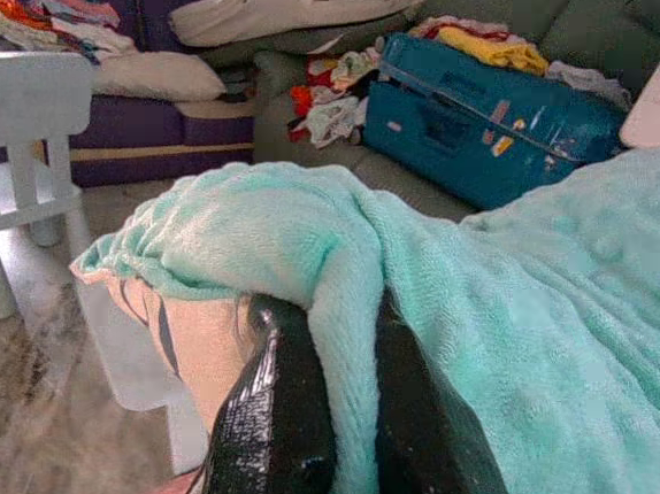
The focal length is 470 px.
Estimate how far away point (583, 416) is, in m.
0.11
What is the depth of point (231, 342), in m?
0.11
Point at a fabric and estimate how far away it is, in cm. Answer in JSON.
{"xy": [523, 58], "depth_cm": 109.0}
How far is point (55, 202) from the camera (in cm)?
122.5
